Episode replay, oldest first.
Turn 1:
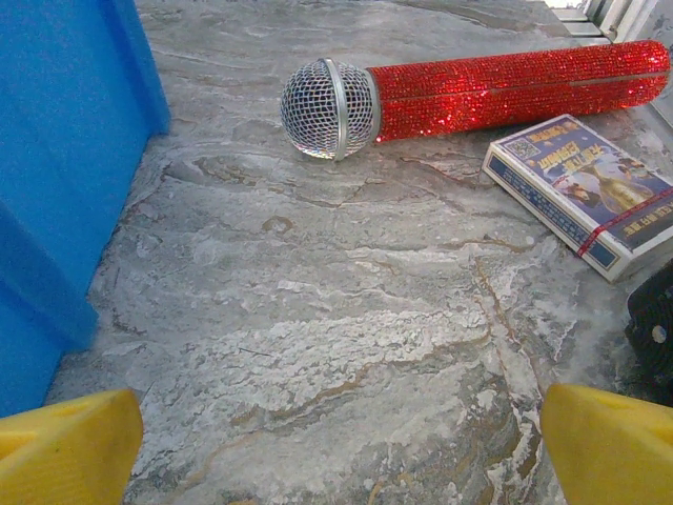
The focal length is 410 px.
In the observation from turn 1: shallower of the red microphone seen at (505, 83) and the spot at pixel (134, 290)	the spot at pixel (134, 290)
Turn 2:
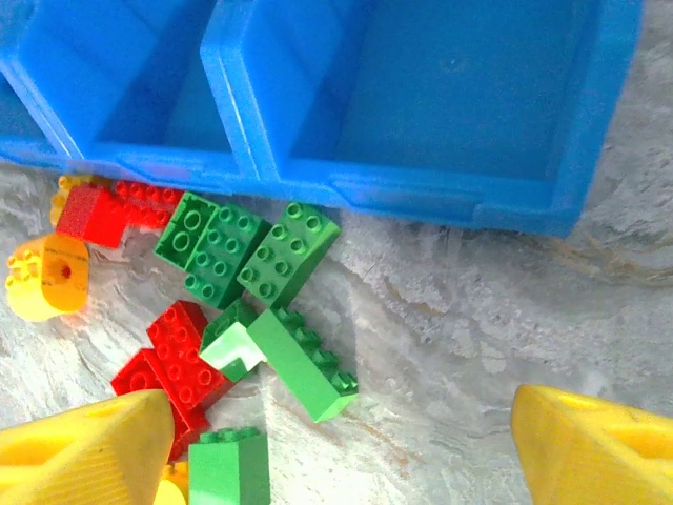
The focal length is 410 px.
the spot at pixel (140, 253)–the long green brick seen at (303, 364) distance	17 cm
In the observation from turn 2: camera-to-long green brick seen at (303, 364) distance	21 cm
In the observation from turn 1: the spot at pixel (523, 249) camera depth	20 cm
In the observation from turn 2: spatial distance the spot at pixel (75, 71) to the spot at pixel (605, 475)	32 cm
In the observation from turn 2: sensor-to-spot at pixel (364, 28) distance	27 cm
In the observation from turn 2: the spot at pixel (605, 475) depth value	6 cm
